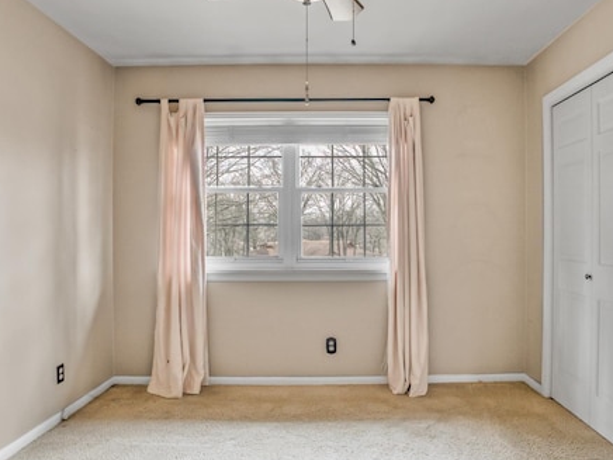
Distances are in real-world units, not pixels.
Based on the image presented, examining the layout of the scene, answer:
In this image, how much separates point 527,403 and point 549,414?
20 centimetres

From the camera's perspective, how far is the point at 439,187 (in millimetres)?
3504

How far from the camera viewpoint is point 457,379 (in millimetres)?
3493

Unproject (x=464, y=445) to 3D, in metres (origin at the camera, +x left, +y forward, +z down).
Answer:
(-0.88, 2.50, 1.20)

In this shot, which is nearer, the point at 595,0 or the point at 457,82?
the point at 595,0

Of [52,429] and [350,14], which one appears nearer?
[350,14]

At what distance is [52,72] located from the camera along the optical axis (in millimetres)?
2887

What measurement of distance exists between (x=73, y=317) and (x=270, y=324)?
1357mm

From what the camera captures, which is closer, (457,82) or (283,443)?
(283,443)

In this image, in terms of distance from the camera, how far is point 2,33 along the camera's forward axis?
2.47 m

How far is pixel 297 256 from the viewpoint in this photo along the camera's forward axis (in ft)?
12.0

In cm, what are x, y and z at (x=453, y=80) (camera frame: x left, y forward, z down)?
(-114, 352, -115)

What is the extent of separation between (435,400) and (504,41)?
253 centimetres

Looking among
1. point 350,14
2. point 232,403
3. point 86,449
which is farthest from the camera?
point 232,403

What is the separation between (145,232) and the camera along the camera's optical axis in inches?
142

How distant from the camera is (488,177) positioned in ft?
11.5

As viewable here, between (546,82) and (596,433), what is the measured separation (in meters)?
2.31

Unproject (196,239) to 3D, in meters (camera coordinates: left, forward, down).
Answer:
(0.82, 3.44, 0.08)

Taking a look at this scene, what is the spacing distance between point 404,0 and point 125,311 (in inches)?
116

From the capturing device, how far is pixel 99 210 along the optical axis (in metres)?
3.42

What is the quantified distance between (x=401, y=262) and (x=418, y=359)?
0.72 meters

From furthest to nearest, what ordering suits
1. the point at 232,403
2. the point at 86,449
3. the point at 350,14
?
the point at 232,403 → the point at 86,449 → the point at 350,14

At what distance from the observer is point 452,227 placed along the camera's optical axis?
3.50m
